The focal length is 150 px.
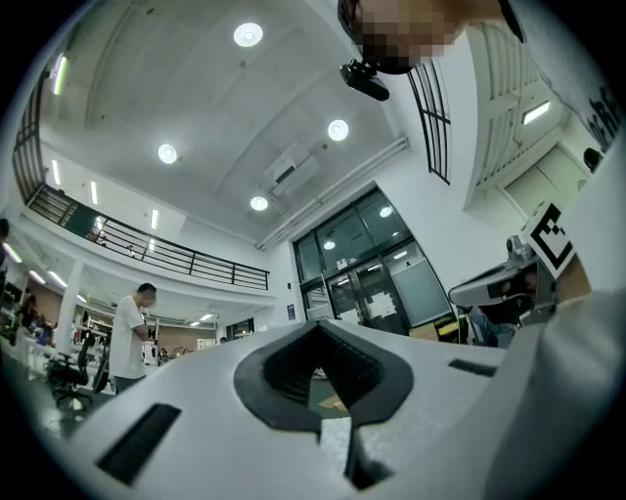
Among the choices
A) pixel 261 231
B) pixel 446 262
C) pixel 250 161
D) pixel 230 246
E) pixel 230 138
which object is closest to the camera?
pixel 446 262

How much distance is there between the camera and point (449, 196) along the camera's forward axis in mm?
2696

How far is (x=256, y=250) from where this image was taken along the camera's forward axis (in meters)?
5.57

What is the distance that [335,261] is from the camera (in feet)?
14.56

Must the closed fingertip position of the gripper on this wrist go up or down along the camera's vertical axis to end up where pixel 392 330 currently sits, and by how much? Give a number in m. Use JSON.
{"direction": "down", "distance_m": 1.858}

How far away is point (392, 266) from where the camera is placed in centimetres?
342.4

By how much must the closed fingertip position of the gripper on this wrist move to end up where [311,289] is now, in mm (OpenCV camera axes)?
(-104, 1292, 4442)

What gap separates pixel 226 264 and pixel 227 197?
2.34m

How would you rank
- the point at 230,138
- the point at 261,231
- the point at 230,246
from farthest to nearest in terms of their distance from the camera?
the point at 261,231 → the point at 230,246 → the point at 230,138

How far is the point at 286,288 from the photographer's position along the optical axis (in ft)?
15.34

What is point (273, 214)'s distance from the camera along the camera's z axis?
5.60 metres

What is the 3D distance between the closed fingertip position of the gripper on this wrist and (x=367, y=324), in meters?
3.87

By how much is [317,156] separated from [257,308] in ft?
17.78

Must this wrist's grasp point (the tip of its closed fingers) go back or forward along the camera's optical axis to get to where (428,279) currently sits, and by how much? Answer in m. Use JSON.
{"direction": "forward", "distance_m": 2.705}

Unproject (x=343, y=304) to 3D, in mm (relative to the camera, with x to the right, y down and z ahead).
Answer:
(787, 1549, 3802)

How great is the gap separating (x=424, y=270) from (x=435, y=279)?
33.3 centimetres

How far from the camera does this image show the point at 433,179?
9.930 feet

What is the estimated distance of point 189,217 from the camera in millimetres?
3899

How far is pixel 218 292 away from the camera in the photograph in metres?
3.62

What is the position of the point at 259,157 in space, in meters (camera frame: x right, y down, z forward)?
(-1.668, -2.723, 3.953)

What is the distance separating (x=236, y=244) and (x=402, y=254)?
5.26m

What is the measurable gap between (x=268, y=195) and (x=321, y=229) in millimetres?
2173

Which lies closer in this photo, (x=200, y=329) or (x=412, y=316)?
(x=412, y=316)

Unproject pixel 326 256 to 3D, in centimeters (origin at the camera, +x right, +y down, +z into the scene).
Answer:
(36.9, 29.9, 468.1)

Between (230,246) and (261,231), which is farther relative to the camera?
(261,231)

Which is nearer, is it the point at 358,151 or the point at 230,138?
the point at 230,138

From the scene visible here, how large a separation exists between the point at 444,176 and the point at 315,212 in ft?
12.71
